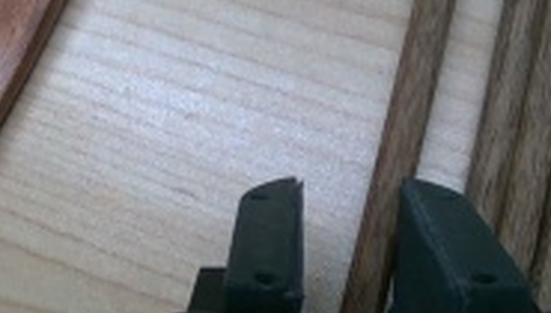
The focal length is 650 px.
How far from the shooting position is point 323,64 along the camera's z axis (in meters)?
0.124

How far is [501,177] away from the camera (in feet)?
0.356

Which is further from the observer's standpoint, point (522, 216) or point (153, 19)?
point (153, 19)

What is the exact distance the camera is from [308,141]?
12.0cm

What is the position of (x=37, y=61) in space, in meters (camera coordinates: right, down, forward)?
(-0.047, -0.019, 0.131)

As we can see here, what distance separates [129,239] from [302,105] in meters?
0.041

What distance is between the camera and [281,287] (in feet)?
0.235

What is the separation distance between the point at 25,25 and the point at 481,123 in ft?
0.291

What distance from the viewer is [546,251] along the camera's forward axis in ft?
0.341

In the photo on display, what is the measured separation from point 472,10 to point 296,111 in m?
0.038

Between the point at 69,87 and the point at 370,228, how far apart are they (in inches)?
2.58

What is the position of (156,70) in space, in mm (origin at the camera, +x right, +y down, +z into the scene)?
(-23, -17, 129)

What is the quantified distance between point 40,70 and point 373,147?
0.069 m

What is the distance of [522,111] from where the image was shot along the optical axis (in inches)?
4.37

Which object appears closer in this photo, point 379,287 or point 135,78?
point 379,287

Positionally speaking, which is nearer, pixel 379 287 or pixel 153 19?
pixel 379 287

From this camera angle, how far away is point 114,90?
129 millimetres

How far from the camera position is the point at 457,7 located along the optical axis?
0.404 ft

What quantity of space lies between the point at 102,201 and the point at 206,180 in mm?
20

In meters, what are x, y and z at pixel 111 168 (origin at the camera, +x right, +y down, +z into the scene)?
(-0.031, 0.002, 0.124)

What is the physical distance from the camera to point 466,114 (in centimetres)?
11.6
